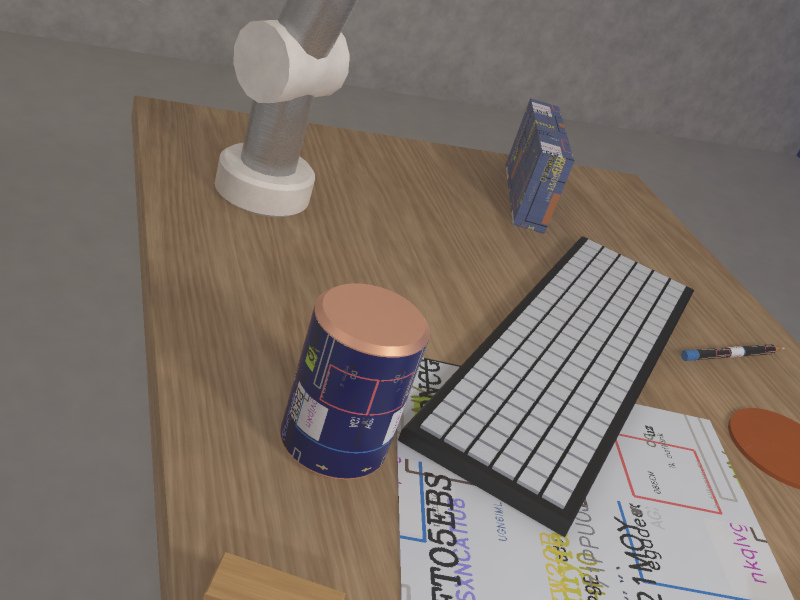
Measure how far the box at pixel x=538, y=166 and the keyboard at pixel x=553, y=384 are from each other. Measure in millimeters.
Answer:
roughly 314 mm
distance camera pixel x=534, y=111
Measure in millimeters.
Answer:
About 1054 mm from the camera.
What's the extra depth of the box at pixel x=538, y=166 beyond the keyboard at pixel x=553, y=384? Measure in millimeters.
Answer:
Estimated 235 mm.
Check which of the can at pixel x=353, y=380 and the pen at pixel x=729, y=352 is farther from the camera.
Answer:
I think the pen.
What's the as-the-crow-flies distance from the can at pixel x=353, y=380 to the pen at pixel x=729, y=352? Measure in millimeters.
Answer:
approx 473 mm
